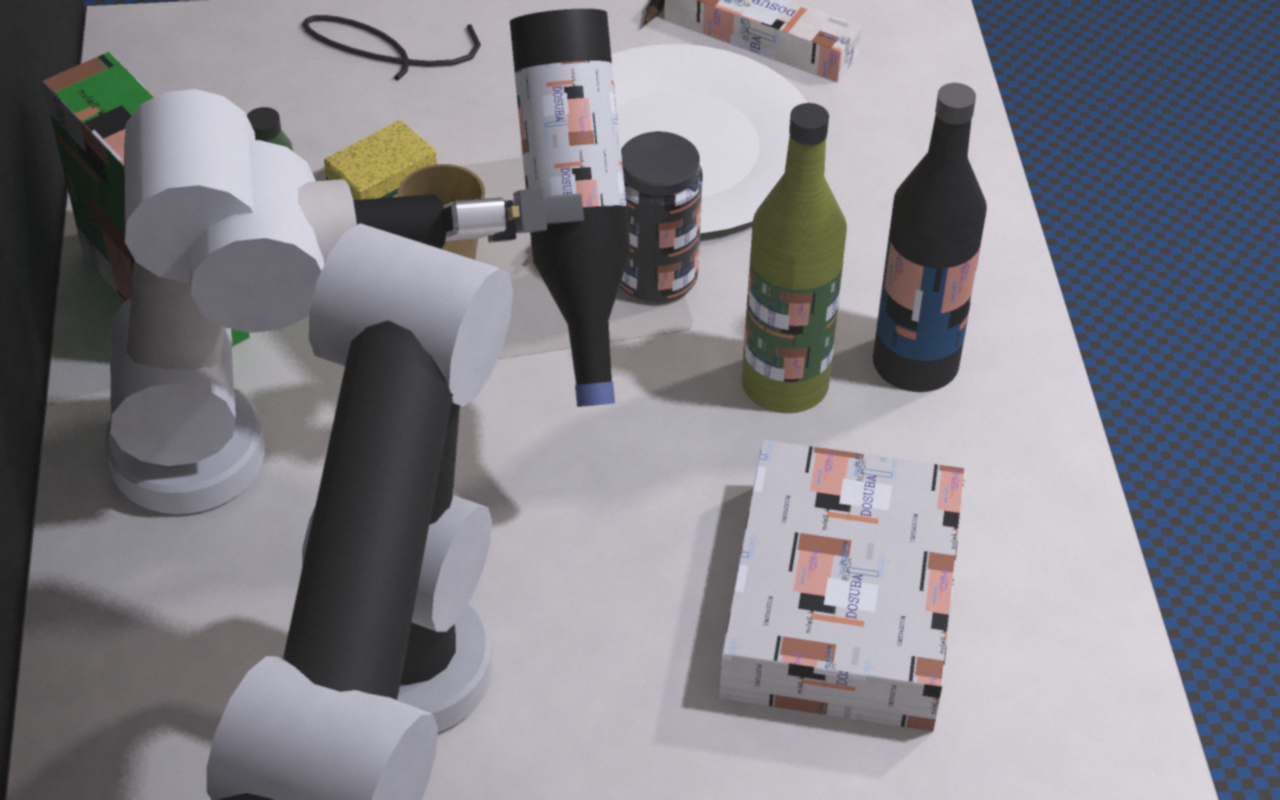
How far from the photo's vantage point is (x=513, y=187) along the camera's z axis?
2128 mm

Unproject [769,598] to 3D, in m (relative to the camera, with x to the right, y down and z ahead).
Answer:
(0.099, 0.151, 1.739)

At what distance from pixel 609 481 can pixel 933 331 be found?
29.8cm

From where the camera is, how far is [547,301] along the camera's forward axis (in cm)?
202.9

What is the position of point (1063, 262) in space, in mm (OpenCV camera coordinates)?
(581, -189, 3132)

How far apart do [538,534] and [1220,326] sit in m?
1.491

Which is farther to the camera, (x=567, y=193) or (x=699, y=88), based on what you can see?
(x=699, y=88)

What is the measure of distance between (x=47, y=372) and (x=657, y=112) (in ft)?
2.053

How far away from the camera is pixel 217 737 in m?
1.331

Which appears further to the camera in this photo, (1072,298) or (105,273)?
(1072,298)

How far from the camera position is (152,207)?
162.3 centimetres

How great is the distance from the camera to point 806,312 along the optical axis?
1854 mm

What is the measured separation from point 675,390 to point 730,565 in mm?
194

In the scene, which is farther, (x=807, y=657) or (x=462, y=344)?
(x=807, y=657)

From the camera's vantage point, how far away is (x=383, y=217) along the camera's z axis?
1.700 meters

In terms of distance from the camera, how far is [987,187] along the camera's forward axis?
213.8 cm

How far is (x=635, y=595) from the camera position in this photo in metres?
1.814
